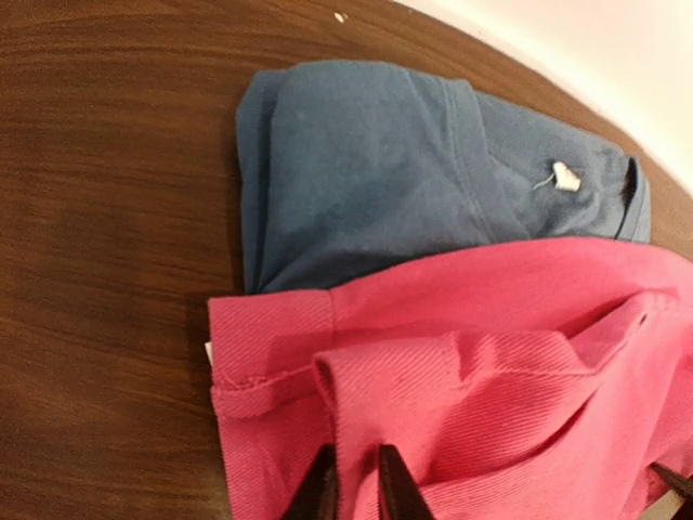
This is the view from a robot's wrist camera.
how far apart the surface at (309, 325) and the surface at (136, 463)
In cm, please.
9.4 cm.

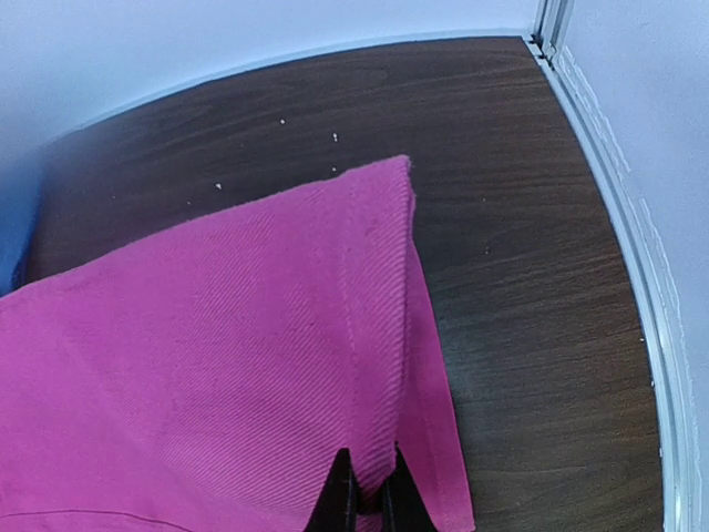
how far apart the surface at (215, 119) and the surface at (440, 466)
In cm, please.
37.2 cm.

